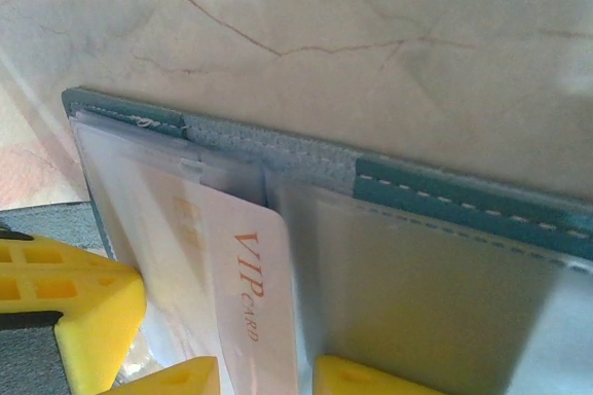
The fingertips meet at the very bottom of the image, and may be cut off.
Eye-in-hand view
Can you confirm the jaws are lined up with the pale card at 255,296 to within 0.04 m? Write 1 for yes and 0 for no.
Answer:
1
